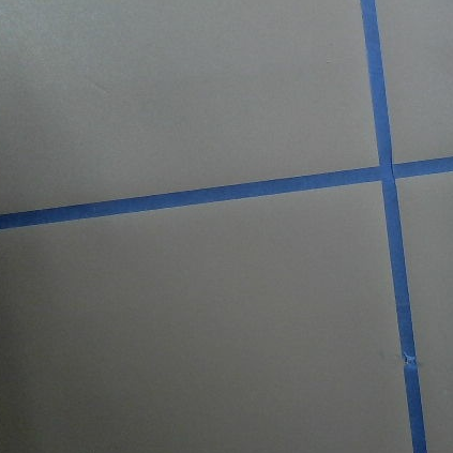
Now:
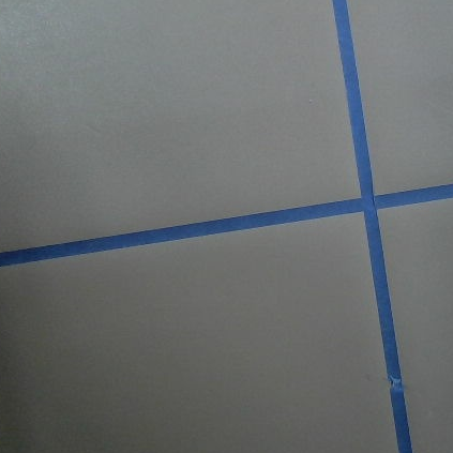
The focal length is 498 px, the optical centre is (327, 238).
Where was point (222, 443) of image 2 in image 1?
[228, 418]
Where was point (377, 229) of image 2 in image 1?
[395, 200]
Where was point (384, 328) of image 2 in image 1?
[400, 303]
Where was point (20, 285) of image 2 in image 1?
[19, 249]
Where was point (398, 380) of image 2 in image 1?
[413, 358]
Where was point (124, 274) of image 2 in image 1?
[129, 241]
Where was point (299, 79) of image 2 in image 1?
[317, 38]
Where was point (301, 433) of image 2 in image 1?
[310, 409]
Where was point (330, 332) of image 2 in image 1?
[343, 306]
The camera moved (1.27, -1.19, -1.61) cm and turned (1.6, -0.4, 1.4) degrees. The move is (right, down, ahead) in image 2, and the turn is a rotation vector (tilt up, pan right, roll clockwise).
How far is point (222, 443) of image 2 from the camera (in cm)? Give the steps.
Same point in image 1: (228, 418)
Lens distortion: small
With the camera's turn undone = (228, 418) rotated by (-1.6, 0.4, -1.4) degrees = (235, 436)
Shift in x = 235 - 222 = 13 px
Pixels from centre = 235 - 327 = -92 px
Depth = (focal length * move right - pixels from centre * move ahead) / shift = (498 * 1.27 - (-92) * (-1.61)) / 13 = (632.46 - 148.12) / 13 = 484.34 / 13 = 37.3 cm
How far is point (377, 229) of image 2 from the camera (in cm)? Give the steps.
Same point in image 1: (395, 200)
Lens distortion: small
With the camera's turn undone = (395, 200) rotated by (-1.6, 0.4, -1.4) degrees = (398, 212)
Shift in x = 398 - 377 = 21 px
Pixels from centre = 398 - 327 = 71 px
Depth = (focal length * move right - pixels from centre * move ahead) / shift = (498 * 1.27 - 71 * (-1.61)) / 21 = (632.46 - (-114.31)) / 21 = 746.77 / 21 = 35.6 cm
